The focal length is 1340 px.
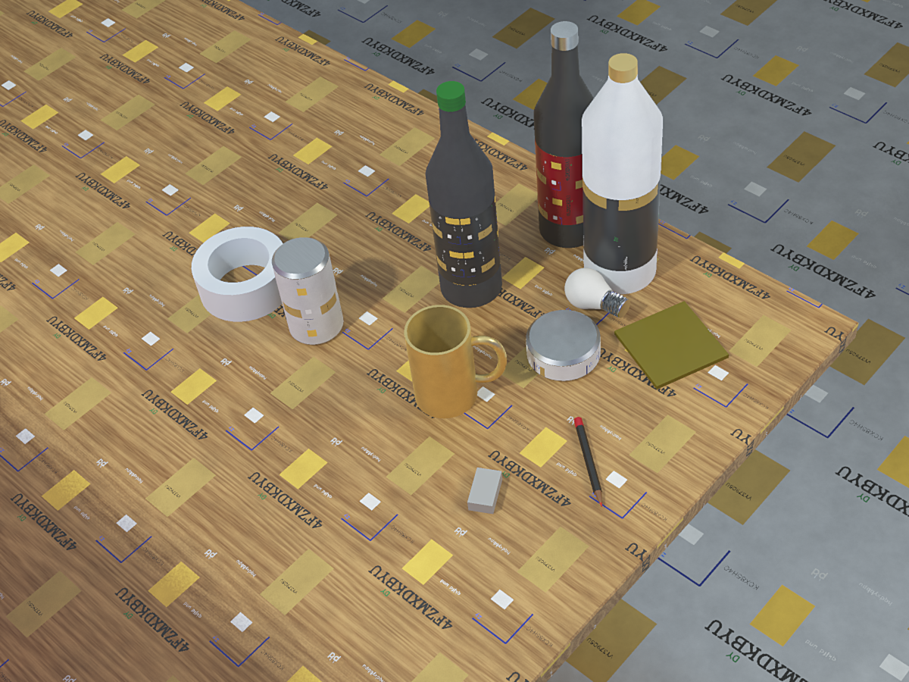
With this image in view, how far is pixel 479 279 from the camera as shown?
1.577 m

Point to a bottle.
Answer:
(561, 142)

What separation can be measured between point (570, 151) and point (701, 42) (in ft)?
5.225

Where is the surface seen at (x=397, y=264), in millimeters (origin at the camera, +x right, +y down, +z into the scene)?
(-71, -96, 1670)

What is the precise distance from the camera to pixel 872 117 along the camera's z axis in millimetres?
2799

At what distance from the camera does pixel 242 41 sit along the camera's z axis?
2.001 meters

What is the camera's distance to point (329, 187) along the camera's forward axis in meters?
1.773

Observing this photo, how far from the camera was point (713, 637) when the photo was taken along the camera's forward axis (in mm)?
2054

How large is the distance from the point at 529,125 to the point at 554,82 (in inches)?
54.44

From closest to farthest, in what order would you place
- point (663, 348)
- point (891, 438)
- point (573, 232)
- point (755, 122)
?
point (663, 348)
point (573, 232)
point (891, 438)
point (755, 122)

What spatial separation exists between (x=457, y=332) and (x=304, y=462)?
22.3 centimetres

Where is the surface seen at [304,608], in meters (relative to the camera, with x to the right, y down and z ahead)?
(-0.153, 0.272, 1.361)

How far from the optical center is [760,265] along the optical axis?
100.47 inches

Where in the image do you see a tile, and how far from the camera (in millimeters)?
(671,345), 1539 millimeters

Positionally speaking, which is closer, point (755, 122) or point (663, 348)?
point (663, 348)

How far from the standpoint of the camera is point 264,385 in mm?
1559

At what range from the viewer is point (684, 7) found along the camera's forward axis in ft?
10.171

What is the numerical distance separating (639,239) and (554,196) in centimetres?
12.5

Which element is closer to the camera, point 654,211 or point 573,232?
point 654,211
